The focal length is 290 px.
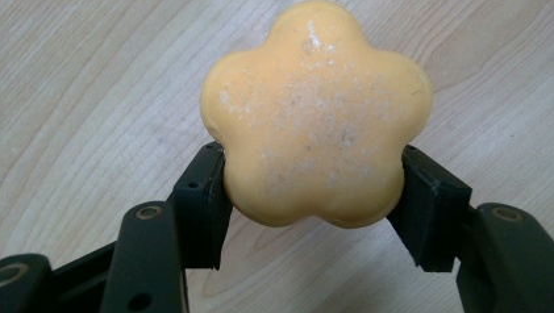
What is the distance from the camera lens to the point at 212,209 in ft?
0.237

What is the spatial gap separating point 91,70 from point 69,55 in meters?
0.013

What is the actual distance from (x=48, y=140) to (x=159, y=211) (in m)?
0.115

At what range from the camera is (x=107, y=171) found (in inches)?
5.64

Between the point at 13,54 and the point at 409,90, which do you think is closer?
the point at 409,90

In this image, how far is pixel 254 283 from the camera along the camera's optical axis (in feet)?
0.493

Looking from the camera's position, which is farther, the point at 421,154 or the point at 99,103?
the point at 99,103

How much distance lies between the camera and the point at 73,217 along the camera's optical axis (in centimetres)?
14.6

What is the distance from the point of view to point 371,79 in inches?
2.69

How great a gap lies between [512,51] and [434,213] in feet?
0.379

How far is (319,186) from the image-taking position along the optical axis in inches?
2.82

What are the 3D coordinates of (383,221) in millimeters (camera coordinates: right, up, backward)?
(54, -33, -145)

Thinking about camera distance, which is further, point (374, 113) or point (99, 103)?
point (99, 103)

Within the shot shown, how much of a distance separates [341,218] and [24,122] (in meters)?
0.163

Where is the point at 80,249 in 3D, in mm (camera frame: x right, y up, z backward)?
(-102, -48, -148)

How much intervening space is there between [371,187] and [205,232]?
44mm

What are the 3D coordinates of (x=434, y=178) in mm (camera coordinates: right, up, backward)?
(40, -5, -72)

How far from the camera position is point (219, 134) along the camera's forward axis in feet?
0.247

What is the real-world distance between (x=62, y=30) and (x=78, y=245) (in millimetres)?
108

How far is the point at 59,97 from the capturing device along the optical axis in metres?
0.141

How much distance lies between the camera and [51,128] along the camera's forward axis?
0.142 meters
